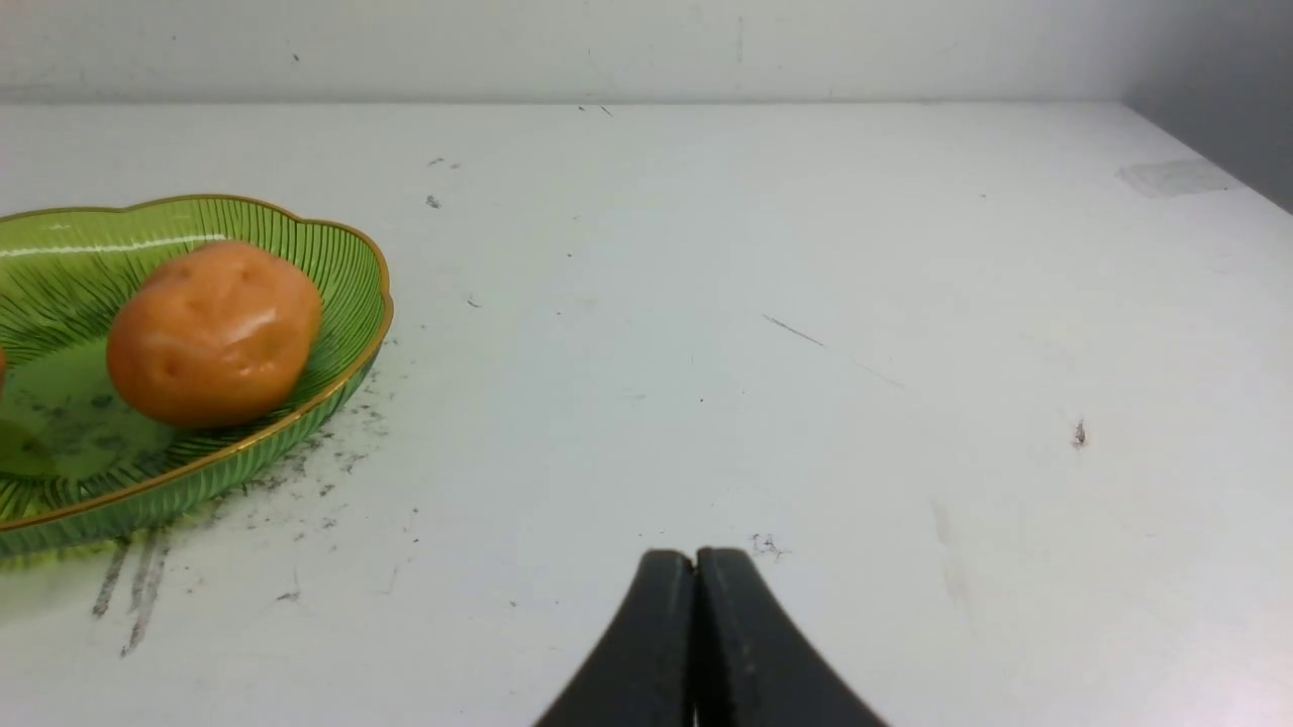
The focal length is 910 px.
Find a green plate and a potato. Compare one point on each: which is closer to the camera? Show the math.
Green plate: pixel (332, 253), depth ≈ 44.0 cm
Potato: pixel (211, 330), depth ≈ 34.7 cm
Comparison: 34.7 < 44.0
Closer: potato
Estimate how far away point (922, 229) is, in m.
0.563
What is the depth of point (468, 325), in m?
0.453
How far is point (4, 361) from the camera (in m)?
0.398
